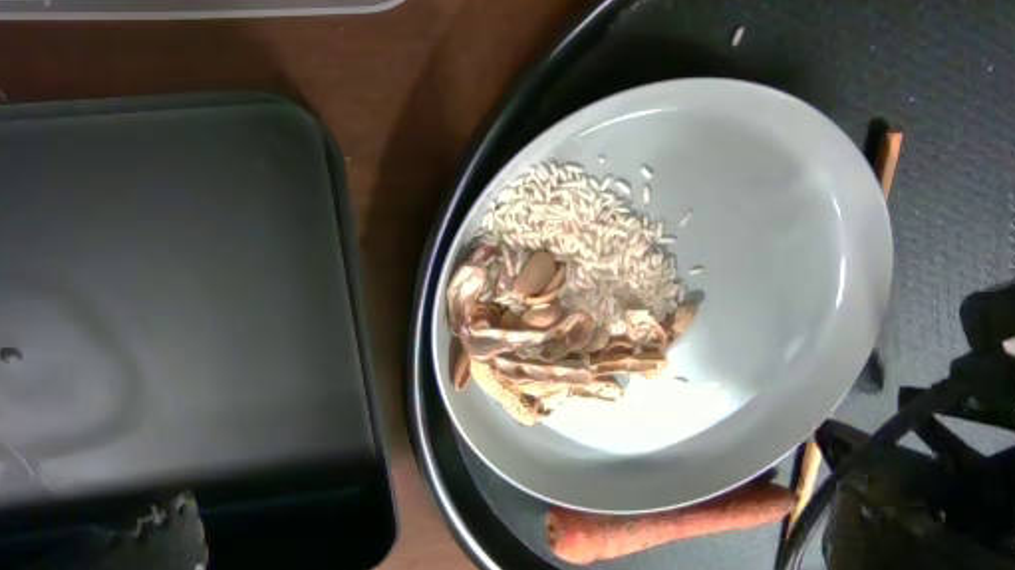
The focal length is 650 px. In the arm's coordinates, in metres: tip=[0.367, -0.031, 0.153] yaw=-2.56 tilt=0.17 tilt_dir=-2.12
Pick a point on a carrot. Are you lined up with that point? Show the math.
Carrot: at (666, 527)
Going straight down, the gripper lands at: (459, 238)
Error right in the picture ~ 0.091 m
Error up in the picture ~ -0.144 m
Picture right, in the arm's axes = (cos(yaw), sin(yaw)) = (cos(-2.56), sin(-2.56)) = (-0.836, -0.549)
Picture up, in the arm's axes = (-sin(yaw), cos(yaw)) = (0.549, -0.836)
Move = error right * picture right + error up * picture up = 0.091 * (-0.836, -0.549) + (-0.144) * (0.549, -0.836) = (-0.155, 0.070) m
Goal = tip + move = (0.367, -0.031) + (-0.155, 0.070) = (0.212, 0.039) m
Length of the move = sqrt((-0.155)**2 + 0.070**2) = 0.170 m
Lined up (within 0.02 m)? 0.170 >= 0.02, so no
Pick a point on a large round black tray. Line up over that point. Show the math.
Large round black tray: at (996, 114)
Going straight down, the gripper lands at: (459, 238)
Error right in the picture ~ 0.219 m
Error up in the picture ~ 0.039 m
Picture right, in the arm's axes = (cos(yaw), sin(yaw)) = (cos(-2.56), sin(-2.56)) = (-0.836, -0.549)
Picture up, in the arm's axes = (-sin(yaw), cos(yaw)) = (0.549, -0.836)
Move = error right * picture right + error up * picture up = 0.219 * (-0.836, -0.549) + 0.039 * (0.549, -0.836) = (-0.162, -0.153) m
Goal = tip + move = (0.367, -0.031) + (-0.162, -0.153) = (0.205, -0.184) m
Length of the move = sqrt((-0.162)**2 + (-0.153)**2) = 0.223 m
Already lined up (within 0.02 m)? 0.223 >= 0.02, so no
